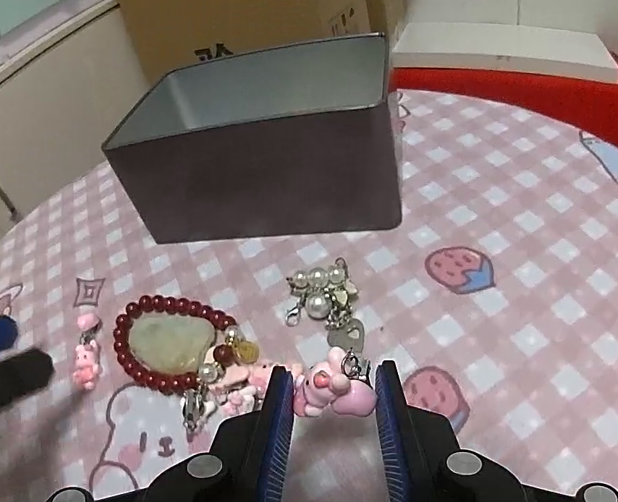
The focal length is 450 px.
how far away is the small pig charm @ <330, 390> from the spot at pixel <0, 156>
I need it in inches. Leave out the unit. 32.5
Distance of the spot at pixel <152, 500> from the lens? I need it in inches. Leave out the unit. 2.6
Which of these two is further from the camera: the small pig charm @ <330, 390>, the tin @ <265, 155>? tin
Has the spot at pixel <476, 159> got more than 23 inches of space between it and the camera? Nope.
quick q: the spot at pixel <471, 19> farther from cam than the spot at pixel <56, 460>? Yep.
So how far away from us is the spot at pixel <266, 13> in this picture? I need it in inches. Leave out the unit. 29.9
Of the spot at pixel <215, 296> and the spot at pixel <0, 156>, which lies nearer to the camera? spot at pixel <215, 296>
